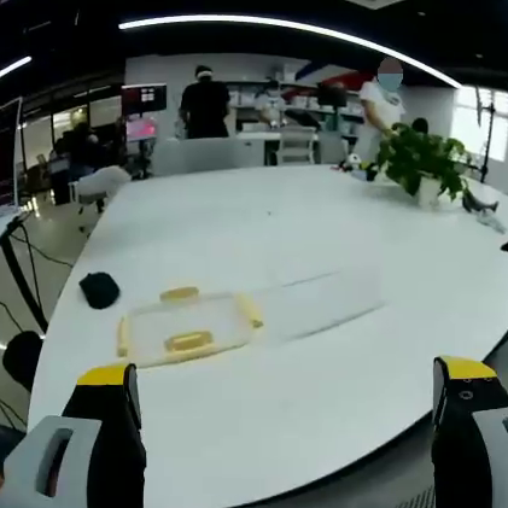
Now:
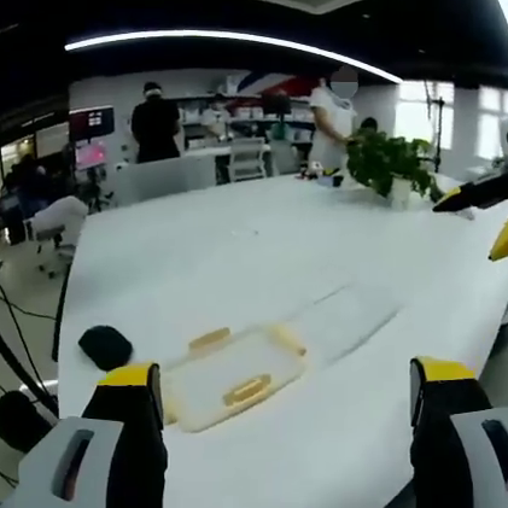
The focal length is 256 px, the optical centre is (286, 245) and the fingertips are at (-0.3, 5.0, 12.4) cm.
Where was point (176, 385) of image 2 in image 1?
[137, 329]
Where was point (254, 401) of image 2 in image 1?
[195, 354]
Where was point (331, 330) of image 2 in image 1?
[296, 310]
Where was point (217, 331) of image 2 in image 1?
[186, 288]
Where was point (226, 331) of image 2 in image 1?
[194, 290]
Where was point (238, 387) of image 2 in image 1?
[178, 336]
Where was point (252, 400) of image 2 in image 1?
[194, 353]
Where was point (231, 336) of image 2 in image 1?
[198, 296]
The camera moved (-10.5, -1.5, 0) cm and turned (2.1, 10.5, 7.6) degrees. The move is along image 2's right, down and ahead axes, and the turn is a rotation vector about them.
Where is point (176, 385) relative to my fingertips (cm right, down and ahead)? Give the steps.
Same point in image 1: (137, 329)
Lens distortion: too large to triangulate
Depth by eye: about 26.2 cm
Right of the camera: about -13.7 cm
Down from the camera: about 17.4 cm
Offset = (right, down, depth) - fingertips = (-13.7, 17.4, 26.2) - (-0.3, 5.0, 12.4) = (-13.4, 12.4, 13.8) cm
Between the fingers? no
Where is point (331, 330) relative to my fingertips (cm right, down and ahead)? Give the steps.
Same point in image 1: (296, 310)
Lens distortion: small
With the camera's turn undone = (296, 310) rotated by (-2.1, -10.5, -7.6) degrees = (258, 322)
Parallax in x = 258 - 331 = -73 px
Pixels from centre = 258 - 286 = -28 px
Depth = (focal length * move right - pixels from centre * move ahead) / parallax = (256 * (-10.5) - (-28) * 0) / (-73) = (-2688 - 0) / (-73) = -2688 / (-73) = 36.8 cm
Right of the camera: about 6.7 cm
Down from the camera: about 12.7 cm
Offset = (right, down, depth) - fingertips = (6.7, 12.7, 36.8) - (-0.3, 5.0, 12.4) = (7.0, 7.7, 24.4) cm
Between the fingers? no
